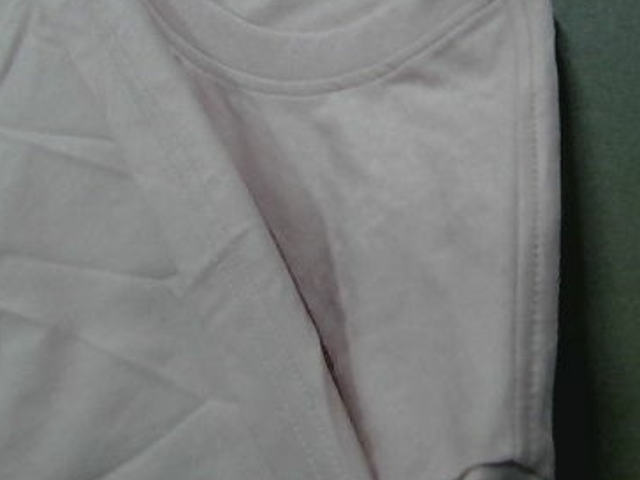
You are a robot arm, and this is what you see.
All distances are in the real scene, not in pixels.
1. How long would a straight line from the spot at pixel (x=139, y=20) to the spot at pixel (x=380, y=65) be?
Approx. 8.1cm
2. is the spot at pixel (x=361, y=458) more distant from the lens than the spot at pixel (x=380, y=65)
No
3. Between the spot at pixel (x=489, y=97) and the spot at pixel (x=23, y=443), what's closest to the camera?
The spot at pixel (x=489, y=97)
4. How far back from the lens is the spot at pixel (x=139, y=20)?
Approx. 25.7cm
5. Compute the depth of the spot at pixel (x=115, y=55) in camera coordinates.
Approx. 26.0cm
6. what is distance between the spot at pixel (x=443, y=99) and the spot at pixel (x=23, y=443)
Approx. 16.1cm
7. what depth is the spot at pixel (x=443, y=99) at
Approx. 21.6cm
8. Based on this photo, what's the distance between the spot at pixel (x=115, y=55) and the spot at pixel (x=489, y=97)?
Approx. 12.2cm
